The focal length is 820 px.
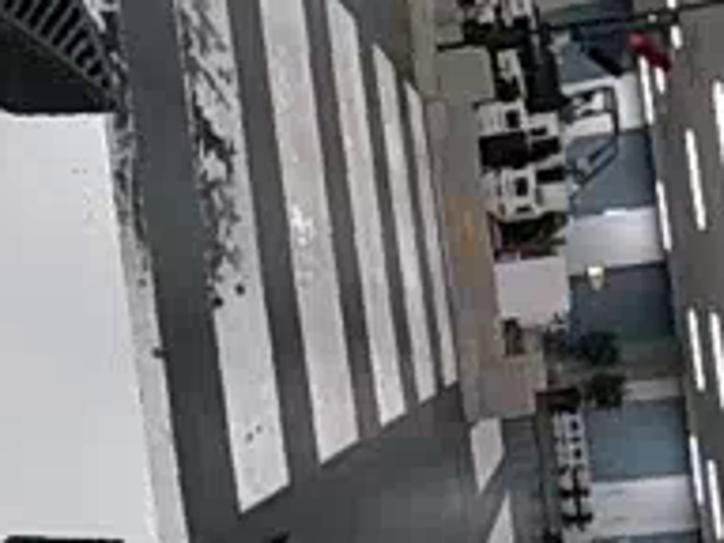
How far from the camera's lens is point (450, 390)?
605.7 cm

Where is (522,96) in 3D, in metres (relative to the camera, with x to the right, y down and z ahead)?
(1.803, -1.951, 9.179)

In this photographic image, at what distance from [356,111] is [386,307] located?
1063 millimetres

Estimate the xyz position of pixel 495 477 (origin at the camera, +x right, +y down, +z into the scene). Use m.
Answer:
(1.286, 1.966, 7.663)

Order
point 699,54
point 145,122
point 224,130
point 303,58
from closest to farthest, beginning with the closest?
point 145,122 < point 224,130 < point 303,58 < point 699,54

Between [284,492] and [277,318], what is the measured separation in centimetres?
60.7

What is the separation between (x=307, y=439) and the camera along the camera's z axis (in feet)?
9.973

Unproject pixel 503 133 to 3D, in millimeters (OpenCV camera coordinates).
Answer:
(1580, -1518, 9102)

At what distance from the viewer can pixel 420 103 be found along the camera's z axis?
641.8 cm

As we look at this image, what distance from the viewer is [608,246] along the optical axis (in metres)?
14.188

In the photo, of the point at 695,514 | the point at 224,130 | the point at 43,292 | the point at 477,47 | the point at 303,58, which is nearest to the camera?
the point at 43,292

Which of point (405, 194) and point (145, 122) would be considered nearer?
point (145, 122)

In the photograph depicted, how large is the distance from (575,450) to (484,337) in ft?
25.482

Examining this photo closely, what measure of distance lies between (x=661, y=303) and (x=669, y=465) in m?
2.795

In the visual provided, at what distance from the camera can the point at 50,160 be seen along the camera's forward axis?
1.864 ft

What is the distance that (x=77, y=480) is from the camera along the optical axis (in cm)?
53.8

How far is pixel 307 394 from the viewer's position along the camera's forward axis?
3.107 m

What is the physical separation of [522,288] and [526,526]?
9.838 feet

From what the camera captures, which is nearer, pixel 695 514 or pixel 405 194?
pixel 405 194

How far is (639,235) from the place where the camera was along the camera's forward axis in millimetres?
14043

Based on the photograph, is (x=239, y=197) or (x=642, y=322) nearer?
(x=239, y=197)

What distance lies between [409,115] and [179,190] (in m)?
3.711

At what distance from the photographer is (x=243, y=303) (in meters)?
2.672
